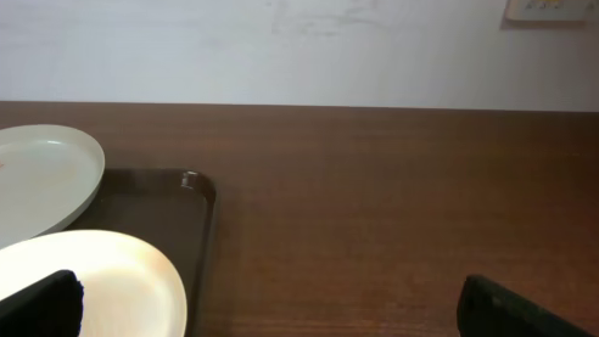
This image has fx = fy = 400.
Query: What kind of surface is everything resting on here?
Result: Things are resting on a dark brown, wood-look tabletop.
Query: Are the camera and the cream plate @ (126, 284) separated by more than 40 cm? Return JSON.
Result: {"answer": false}
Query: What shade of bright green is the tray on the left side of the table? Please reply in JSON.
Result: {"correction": "The tray is not bright green", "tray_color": "dark, close to black"}
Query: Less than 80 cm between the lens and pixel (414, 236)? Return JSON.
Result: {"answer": true}
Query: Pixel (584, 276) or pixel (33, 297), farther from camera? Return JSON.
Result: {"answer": "pixel (584, 276)"}
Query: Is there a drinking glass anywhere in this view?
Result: No, there isn't one.
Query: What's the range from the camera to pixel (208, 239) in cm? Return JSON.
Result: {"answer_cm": 34.8}
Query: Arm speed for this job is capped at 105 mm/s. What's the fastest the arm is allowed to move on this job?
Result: The arm may move at up to 105 mm/s.
